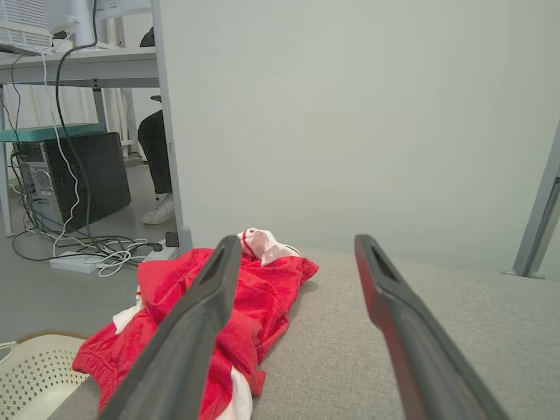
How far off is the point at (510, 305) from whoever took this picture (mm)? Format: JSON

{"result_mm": 336}

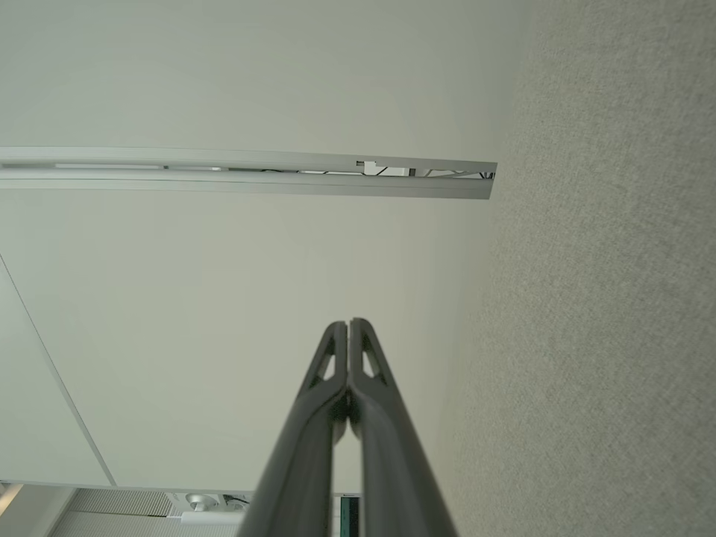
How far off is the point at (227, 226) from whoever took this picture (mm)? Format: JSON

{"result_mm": 702}

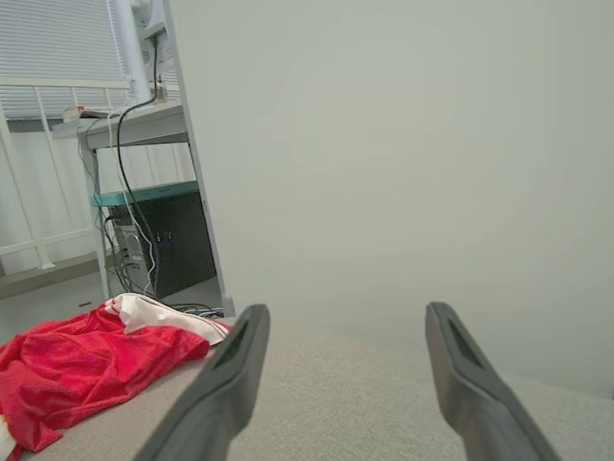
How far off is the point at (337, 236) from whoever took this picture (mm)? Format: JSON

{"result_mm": 805}

